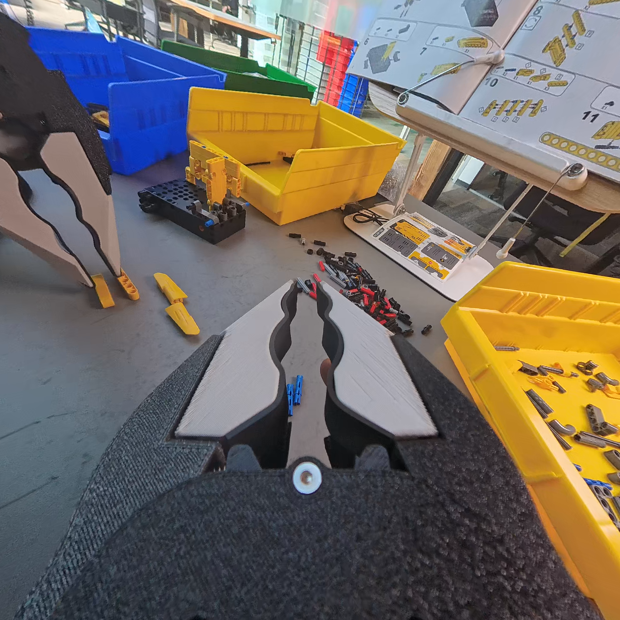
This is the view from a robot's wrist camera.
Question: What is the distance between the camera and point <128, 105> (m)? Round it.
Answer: Its depth is about 0.31 meters.

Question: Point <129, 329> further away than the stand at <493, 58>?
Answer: No.

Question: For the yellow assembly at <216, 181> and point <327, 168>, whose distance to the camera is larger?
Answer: Point <327, 168>, it's more distant.

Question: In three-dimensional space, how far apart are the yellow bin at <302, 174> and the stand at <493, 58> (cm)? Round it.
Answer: Roughly 22 centimeters.

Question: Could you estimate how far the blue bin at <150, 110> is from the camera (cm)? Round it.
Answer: The camera is 34 centimeters from the blue bin at <150, 110>.

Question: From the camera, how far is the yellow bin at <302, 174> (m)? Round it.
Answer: It's roughly 0.32 meters from the lens.

